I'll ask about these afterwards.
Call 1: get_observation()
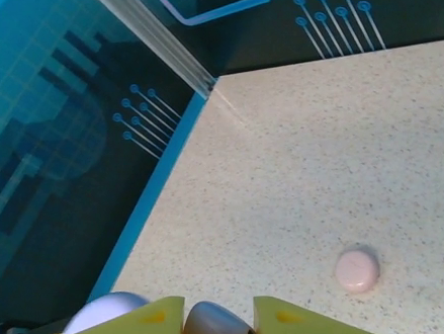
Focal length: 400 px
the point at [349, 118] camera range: 23.6 inches.
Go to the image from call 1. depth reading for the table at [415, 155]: 19.7 inches.
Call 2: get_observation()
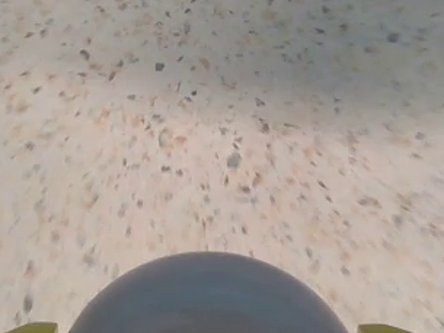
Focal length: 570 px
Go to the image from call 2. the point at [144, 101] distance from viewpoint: 7.3 inches.
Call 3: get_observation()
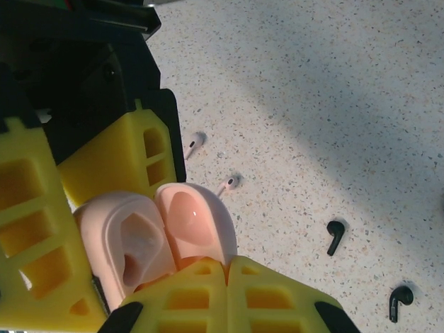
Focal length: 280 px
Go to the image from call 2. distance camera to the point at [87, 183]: 7.5 inches.
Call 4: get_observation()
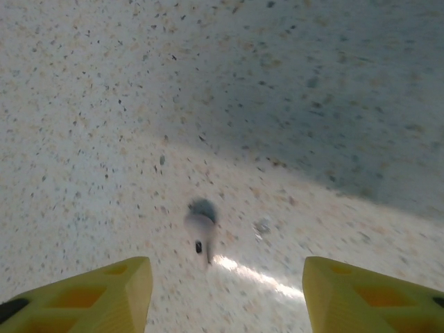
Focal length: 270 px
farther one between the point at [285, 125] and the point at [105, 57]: The point at [105, 57].
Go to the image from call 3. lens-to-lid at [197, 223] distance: 3.4 inches.
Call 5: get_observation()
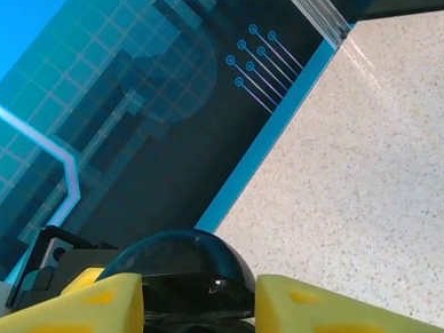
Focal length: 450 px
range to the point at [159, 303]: 3.9 inches.
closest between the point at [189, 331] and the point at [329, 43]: The point at [189, 331].
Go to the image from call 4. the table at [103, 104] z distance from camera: 6.2 inches.
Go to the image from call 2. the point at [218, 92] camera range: 7.2 inches.
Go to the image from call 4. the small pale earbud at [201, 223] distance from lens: 5.5 inches.
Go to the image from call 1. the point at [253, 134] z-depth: 28.3 inches.
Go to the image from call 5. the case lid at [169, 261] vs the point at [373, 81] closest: The case lid at [169, 261].
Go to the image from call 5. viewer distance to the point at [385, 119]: 25.0 inches.
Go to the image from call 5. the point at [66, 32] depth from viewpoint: 25.9 inches.
